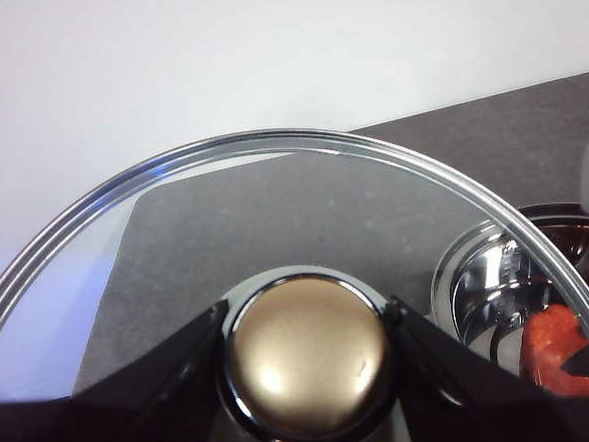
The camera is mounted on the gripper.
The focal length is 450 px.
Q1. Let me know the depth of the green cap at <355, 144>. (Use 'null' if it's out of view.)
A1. null

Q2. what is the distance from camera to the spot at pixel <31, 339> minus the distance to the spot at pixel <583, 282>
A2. 58.2 cm

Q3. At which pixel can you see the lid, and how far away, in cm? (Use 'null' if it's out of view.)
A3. <281, 210>, 75.5 cm

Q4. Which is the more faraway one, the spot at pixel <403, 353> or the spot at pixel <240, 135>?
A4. the spot at pixel <240, 135>

